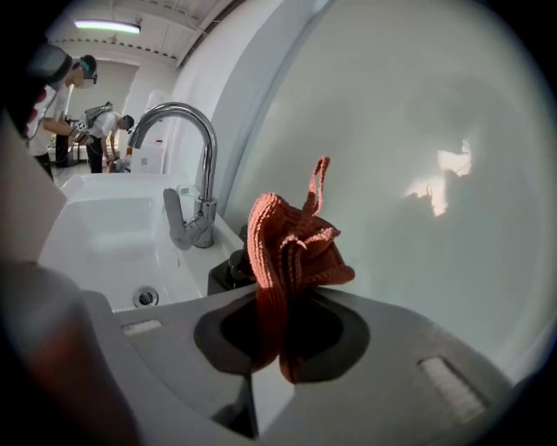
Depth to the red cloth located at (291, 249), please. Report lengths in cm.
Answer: 8.5 centimetres
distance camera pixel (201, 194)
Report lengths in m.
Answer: 0.231 metres
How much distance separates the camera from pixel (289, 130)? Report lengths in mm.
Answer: 361 millimetres
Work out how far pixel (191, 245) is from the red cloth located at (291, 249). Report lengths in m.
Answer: 0.195 metres
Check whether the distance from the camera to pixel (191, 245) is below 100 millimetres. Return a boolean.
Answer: false
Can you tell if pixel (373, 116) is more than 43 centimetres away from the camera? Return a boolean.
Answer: false
